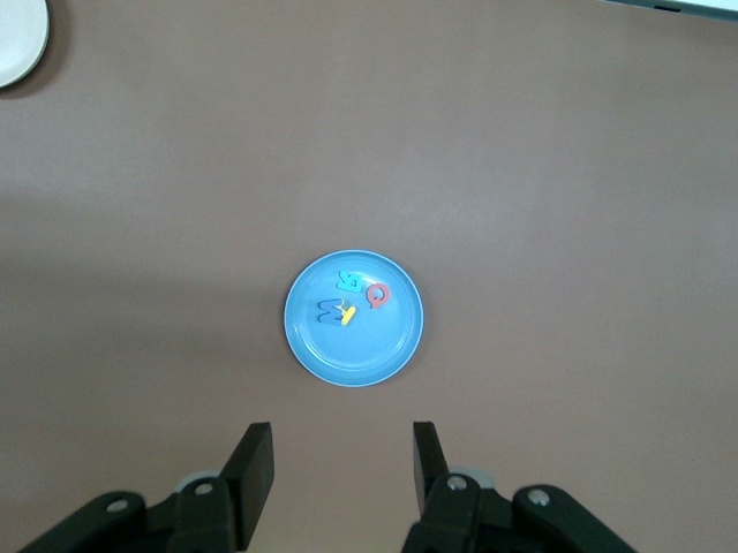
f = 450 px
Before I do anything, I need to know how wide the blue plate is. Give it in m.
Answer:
Around 0.197 meters.
